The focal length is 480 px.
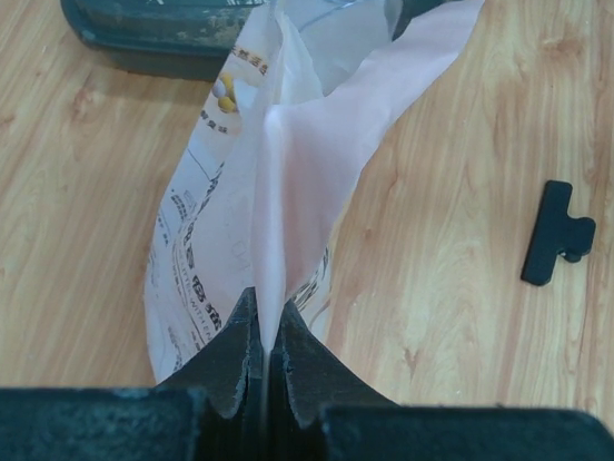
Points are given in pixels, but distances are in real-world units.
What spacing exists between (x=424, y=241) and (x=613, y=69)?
0.912 ft

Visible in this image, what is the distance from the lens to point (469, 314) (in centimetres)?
41.2

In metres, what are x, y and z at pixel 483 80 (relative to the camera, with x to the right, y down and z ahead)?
(0.173, -0.148, 0.491)

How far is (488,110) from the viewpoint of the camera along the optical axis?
0.480m

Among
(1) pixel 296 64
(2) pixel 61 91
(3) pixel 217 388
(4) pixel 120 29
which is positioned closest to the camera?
(3) pixel 217 388

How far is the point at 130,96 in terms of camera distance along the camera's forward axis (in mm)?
453

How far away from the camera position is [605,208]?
0.455 metres

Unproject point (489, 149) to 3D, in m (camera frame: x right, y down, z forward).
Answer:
(0.170, -0.075, 0.466)

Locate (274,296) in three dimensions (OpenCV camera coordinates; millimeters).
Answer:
(-8, 15, 107)

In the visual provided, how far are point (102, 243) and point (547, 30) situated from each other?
491mm

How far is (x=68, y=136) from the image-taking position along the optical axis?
43.5cm

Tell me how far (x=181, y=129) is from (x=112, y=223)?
0.108m

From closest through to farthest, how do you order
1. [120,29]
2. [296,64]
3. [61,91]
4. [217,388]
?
[217,388]
[296,64]
[120,29]
[61,91]

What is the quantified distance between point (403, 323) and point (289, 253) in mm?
310

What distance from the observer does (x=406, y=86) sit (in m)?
0.128

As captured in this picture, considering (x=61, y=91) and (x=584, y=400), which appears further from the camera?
(x=61, y=91)

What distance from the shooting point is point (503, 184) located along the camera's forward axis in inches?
17.92

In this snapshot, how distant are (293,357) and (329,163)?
0.046 metres

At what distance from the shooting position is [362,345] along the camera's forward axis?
39.6cm

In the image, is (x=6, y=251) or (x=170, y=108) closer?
(x=6, y=251)

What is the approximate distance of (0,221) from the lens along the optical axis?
1.321ft

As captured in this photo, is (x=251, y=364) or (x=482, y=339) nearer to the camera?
(x=251, y=364)

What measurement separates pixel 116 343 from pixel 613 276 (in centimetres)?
42.7
